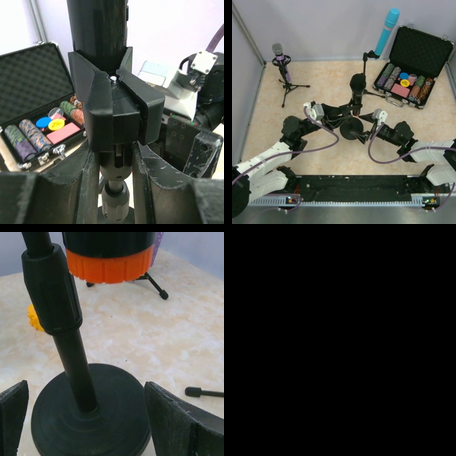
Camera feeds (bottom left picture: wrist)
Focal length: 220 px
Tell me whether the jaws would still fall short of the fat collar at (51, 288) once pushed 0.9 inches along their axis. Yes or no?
No.
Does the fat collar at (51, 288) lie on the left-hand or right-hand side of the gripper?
Left.
